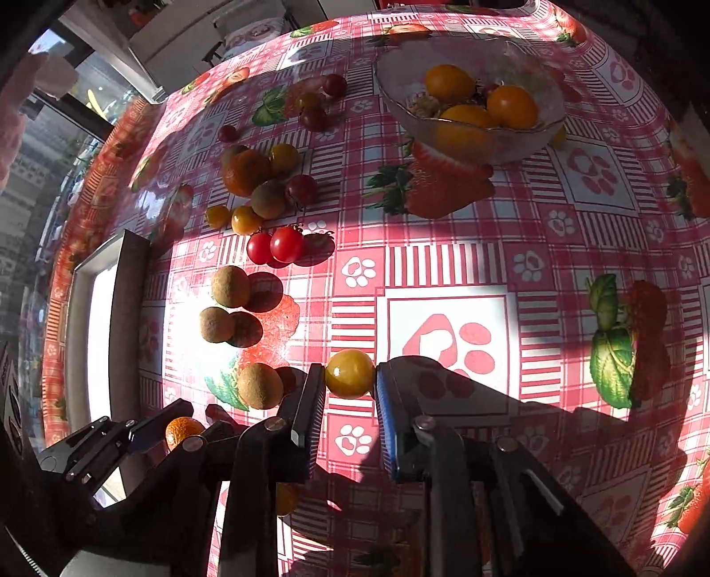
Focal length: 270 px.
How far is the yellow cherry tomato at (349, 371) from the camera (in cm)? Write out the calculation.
Actual span ~ 2.2 cm
Edge pixels: (349, 349), (349, 399)
Span in the image = 399 - 349 = 50 px
Distance from the camera = focal length * actual span / span in the image = 270 * 2.2 / 50 = 11.9 cm
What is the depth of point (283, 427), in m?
0.076
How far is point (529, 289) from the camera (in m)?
0.124
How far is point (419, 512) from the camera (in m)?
0.115
